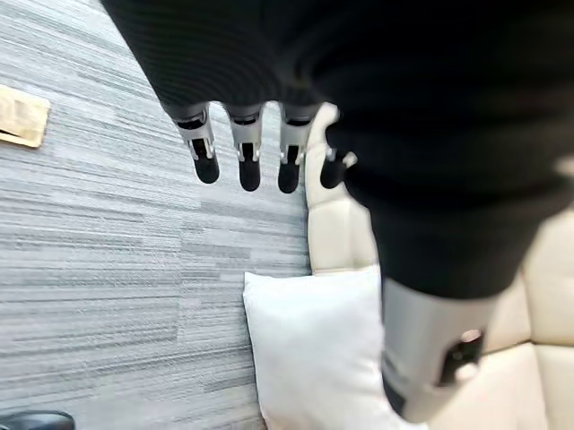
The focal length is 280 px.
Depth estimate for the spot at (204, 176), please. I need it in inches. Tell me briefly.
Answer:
The camera is separated from the spot at (204, 176) by 7.0in.
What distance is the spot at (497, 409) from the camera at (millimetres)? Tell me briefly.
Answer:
The depth of the spot at (497, 409) is 595mm.
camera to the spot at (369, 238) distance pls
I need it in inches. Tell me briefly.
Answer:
The camera is separated from the spot at (369, 238) by 27.7in.
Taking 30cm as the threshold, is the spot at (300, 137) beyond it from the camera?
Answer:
no
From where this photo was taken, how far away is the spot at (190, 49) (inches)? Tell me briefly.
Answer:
In this image, the depth of the spot at (190, 49) is roughly 2.6in.
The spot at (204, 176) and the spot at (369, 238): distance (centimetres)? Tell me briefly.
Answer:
The straight-line distance between the spot at (204, 176) and the spot at (369, 238) is 58.3cm.
